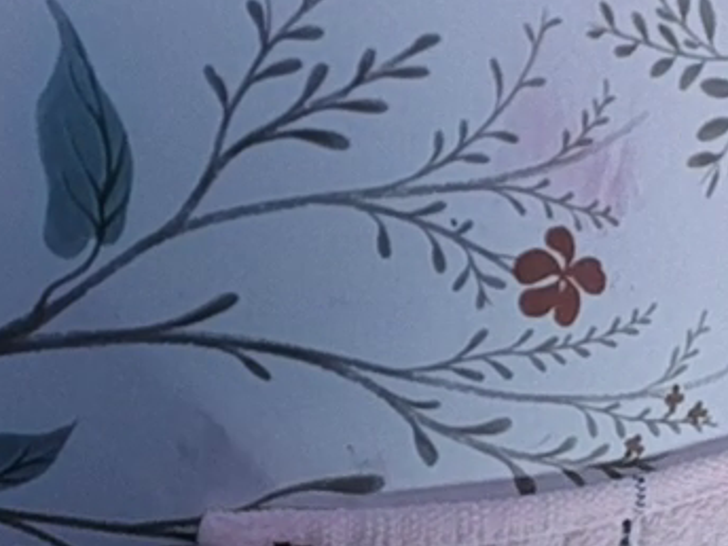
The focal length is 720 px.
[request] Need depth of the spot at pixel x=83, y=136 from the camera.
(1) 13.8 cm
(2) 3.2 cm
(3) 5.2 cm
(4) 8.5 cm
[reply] 4
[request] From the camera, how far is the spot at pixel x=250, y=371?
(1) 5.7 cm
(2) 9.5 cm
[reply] 2
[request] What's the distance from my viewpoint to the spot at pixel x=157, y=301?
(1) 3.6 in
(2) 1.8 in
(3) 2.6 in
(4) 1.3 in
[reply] 1
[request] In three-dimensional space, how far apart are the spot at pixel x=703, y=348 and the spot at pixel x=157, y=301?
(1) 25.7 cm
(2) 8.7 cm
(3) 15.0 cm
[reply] 2
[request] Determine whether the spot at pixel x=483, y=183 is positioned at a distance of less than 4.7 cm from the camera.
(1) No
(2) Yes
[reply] 1
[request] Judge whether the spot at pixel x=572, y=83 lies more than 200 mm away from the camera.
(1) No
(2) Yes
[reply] 1
